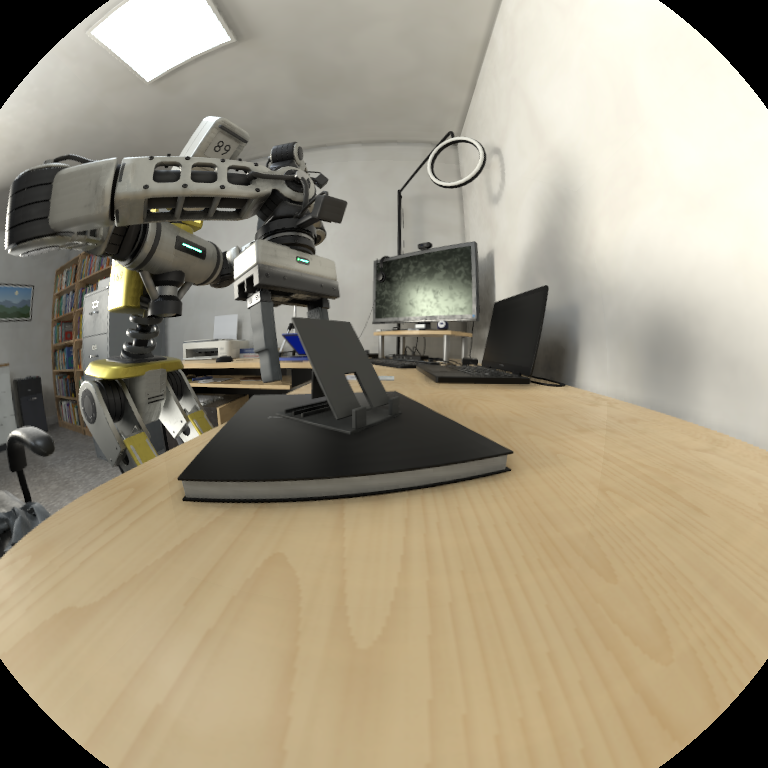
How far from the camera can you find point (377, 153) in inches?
65.02

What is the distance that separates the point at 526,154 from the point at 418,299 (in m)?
0.88

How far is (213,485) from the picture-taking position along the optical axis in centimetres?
12.3

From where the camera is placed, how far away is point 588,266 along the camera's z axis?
52.3cm

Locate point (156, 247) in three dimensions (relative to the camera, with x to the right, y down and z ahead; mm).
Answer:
(-454, -272, 393)

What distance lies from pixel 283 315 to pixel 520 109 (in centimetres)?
181.6

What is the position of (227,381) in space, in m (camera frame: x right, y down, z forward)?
(-0.860, -0.014, 1.404)

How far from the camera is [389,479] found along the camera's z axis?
14.9 cm

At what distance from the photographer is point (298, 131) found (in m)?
1.42

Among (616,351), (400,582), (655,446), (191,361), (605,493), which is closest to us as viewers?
(400,582)

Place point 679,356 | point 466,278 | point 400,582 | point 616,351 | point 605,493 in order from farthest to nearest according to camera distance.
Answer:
point 466,278 → point 616,351 → point 679,356 → point 605,493 → point 400,582

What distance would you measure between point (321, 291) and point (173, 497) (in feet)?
0.78

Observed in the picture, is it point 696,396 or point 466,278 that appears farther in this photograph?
point 466,278

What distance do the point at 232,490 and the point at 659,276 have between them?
0.64 metres

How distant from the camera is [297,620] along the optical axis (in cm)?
6.2

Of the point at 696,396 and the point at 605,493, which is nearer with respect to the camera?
the point at 605,493

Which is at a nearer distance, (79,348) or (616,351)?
(616,351)

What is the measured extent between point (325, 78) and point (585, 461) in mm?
2028

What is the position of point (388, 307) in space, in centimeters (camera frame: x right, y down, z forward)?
(2.5, -42.5, 154.4)

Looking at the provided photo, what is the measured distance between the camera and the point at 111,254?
1.027ft

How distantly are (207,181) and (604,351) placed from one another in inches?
29.14

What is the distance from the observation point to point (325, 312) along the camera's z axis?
307 millimetres

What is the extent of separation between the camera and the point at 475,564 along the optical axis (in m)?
0.09
